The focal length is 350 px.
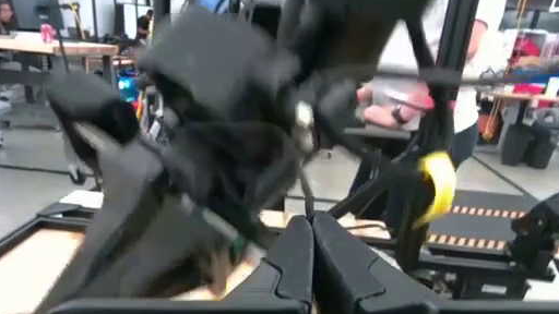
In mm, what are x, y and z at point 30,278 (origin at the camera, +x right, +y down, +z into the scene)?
(-400, 195, 556)

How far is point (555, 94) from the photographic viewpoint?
3963mm

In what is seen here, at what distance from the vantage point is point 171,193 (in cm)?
15.7

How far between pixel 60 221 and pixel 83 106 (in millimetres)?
647

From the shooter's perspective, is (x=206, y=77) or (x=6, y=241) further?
(x=6, y=241)

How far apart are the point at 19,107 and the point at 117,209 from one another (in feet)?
12.022

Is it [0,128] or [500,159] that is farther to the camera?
[500,159]

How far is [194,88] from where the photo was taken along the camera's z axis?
11.7cm

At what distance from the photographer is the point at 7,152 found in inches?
120.38

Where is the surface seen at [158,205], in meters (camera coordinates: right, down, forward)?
(-0.052, 0.021, 0.153)

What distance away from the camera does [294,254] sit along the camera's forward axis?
0.075m

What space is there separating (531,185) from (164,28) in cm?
400.7

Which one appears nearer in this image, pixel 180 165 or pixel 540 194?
pixel 180 165

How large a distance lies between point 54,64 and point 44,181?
0.863m

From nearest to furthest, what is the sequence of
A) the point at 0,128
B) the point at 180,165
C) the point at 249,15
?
1. the point at 180,165
2. the point at 249,15
3. the point at 0,128

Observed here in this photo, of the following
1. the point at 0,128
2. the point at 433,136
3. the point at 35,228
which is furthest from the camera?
the point at 0,128

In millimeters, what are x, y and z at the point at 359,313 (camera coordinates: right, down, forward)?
(14, 27, 60)

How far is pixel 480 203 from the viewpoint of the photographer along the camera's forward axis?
9.207 ft

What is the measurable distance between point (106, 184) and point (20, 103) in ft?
12.315

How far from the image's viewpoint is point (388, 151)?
1049 mm

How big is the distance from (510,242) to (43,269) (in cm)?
89.9

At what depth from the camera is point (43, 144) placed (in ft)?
10.834

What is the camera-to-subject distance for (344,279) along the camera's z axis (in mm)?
68
